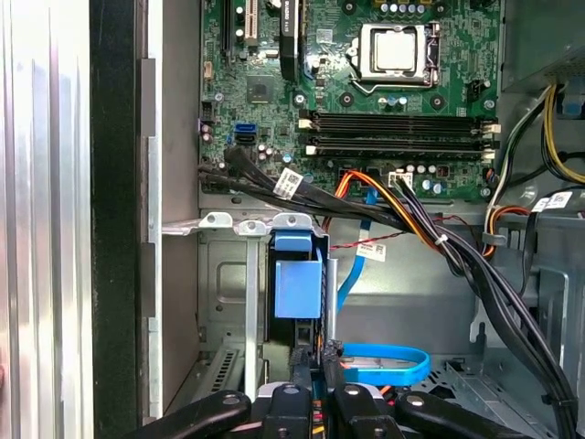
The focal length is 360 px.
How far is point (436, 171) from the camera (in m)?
0.29
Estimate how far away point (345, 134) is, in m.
0.29
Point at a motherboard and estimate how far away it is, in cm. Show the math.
Location: (378, 87)
Endpoints: (201, 96), (497, 100)
Size in the image = √((497 − 201)² + (100 − 96)²) = 296 px
Physical size ≈ 24.3 cm
Distance = focal length × physical size / size in the image = 360 × 24.3 / 296 = 29.6 cm
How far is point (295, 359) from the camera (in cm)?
15.6
